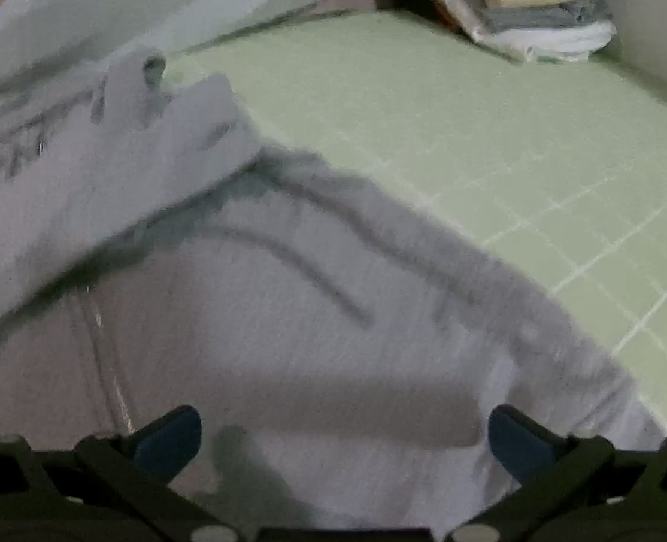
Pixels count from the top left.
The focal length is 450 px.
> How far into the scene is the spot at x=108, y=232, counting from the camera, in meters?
approx. 0.219 m
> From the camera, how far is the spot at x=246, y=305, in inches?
approx. 8.1 in
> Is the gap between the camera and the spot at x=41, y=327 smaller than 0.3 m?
yes
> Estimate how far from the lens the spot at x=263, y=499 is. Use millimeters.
approx. 143 mm
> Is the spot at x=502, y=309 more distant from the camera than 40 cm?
no
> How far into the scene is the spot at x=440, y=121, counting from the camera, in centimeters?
approx. 34.7 cm
